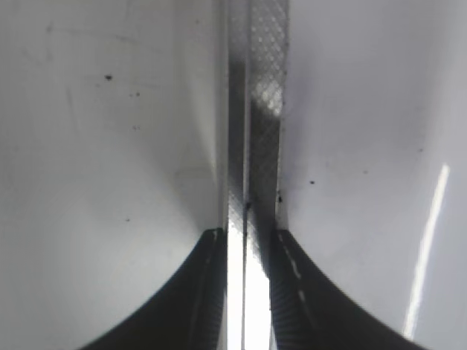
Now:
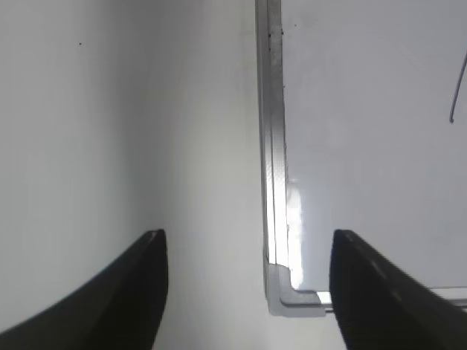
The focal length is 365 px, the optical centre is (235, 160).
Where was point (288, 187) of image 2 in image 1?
out of view
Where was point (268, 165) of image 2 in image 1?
out of view
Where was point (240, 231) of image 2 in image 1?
out of view
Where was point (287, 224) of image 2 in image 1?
out of view
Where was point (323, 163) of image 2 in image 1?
out of view
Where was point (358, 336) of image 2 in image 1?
on the gripper
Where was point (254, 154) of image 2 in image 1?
out of view
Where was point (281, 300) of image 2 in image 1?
out of view
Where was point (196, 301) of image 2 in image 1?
out of view
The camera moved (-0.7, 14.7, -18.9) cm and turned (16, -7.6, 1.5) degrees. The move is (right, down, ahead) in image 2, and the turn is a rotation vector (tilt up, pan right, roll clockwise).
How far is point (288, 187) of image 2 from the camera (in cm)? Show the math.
Match in image 1: out of view, so can't triangulate
Estimated depth ≈ 31.5 cm
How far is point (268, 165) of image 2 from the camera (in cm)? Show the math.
Match in image 1: out of view, so can't triangulate
Estimated depth ≈ 31.3 cm
